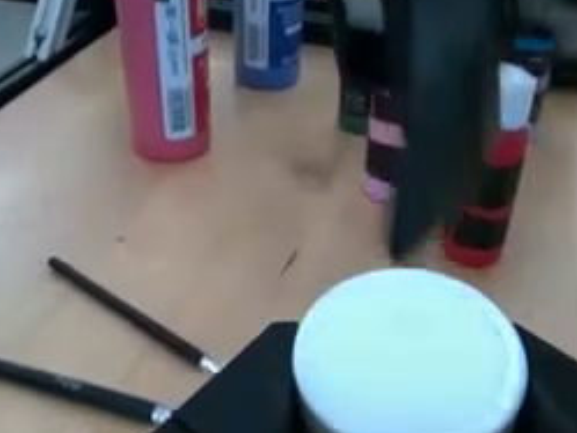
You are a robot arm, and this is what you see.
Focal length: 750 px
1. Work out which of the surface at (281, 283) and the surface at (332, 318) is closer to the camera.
The surface at (332, 318).
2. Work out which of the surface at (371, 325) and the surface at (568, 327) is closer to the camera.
The surface at (371, 325).
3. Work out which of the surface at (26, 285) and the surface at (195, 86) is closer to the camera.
The surface at (26, 285).
